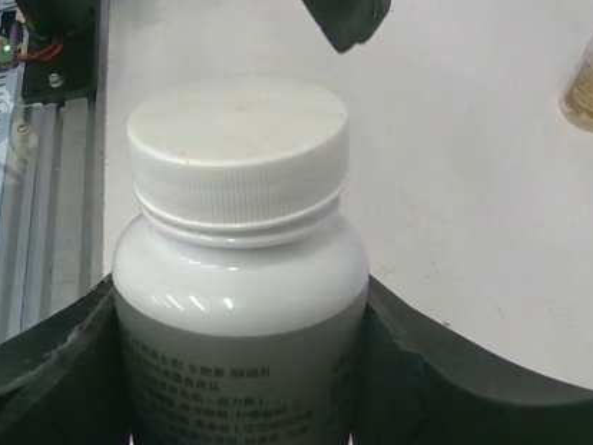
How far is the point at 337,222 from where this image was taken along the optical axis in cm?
10.5

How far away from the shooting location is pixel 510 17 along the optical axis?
1.689ft

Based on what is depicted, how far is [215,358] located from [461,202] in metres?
0.35

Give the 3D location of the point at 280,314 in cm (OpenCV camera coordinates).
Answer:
(-0.3, 1.5, 9.2)

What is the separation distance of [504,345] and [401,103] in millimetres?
210

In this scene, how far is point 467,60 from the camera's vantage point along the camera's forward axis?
49.1 cm

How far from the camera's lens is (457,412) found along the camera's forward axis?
0.218 feet

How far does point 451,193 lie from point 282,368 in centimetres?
35.1

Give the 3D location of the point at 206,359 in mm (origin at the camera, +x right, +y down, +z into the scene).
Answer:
(-15, 23, 94)

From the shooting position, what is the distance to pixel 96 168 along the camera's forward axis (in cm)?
45.3

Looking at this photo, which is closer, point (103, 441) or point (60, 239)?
point (103, 441)

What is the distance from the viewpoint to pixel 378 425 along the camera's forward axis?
0.346 feet

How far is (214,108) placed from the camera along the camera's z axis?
9.9 centimetres

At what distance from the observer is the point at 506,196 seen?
421 mm

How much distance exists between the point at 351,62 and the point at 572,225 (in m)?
0.22

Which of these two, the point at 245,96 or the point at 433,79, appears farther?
the point at 433,79

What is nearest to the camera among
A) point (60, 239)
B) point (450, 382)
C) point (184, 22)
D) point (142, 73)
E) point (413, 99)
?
point (450, 382)

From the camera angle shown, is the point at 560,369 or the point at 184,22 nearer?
the point at 560,369

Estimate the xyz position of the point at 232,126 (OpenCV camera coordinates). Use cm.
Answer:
(-1.1, -1.6, 9.2)

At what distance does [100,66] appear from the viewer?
1.684 feet

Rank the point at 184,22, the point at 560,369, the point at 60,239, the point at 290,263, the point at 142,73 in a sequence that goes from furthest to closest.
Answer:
the point at 184,22 → the point at 142,73 → the point at 60,239 → the point at 560,369 → the point at 290,263

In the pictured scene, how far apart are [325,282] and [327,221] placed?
11mm

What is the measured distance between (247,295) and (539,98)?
1.450ft
